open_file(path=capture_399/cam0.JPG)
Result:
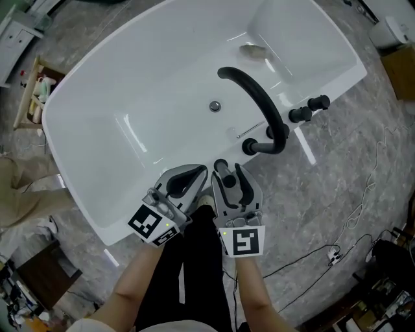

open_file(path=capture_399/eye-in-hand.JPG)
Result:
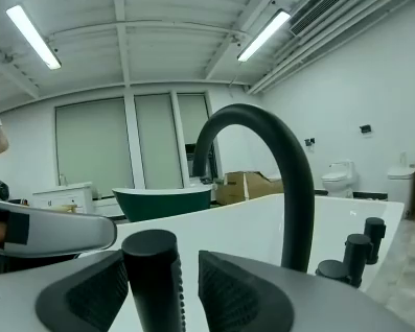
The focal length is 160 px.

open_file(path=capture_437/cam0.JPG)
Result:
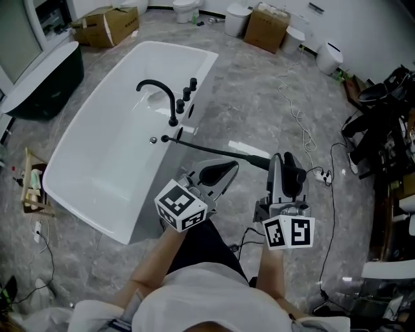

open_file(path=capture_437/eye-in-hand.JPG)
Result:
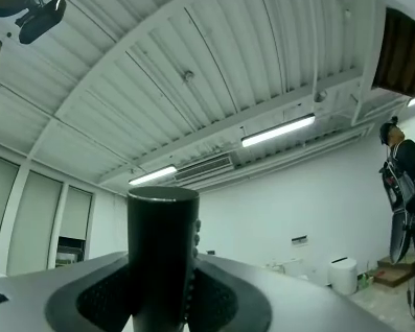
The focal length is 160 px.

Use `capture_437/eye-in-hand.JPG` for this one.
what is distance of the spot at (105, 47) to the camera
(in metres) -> 1.16 metres
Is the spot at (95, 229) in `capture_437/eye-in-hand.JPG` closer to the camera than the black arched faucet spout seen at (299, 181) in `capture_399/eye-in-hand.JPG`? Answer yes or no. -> No
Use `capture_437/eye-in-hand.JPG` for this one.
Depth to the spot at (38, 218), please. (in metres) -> 1.80 metres
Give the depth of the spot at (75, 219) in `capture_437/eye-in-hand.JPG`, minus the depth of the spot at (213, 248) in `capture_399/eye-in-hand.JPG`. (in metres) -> 1.81 metres
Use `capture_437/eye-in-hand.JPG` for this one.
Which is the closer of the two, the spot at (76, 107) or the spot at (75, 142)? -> The spot at (76, 107)
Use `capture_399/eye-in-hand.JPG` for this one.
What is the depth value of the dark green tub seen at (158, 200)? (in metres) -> 1.57 metres
